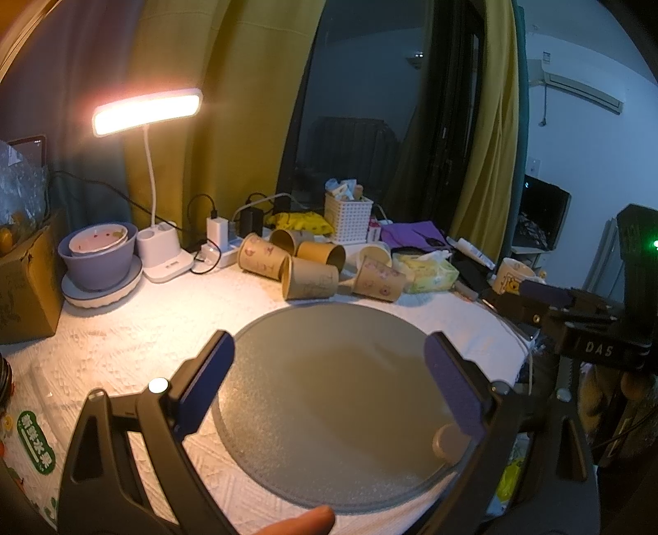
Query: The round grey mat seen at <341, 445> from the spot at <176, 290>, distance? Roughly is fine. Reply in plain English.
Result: It's about 36 centimetres.
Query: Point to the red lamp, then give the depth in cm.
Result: I can't tell, because I don't see any red lamp.
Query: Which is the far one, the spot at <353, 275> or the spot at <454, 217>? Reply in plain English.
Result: I'd go with the spot at <454, 217>.
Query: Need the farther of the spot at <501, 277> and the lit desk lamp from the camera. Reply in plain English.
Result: The spot at <501, 277> is the more distant one.
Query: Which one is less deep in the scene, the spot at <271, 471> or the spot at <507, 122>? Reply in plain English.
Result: It's the spot at <271, 471>.
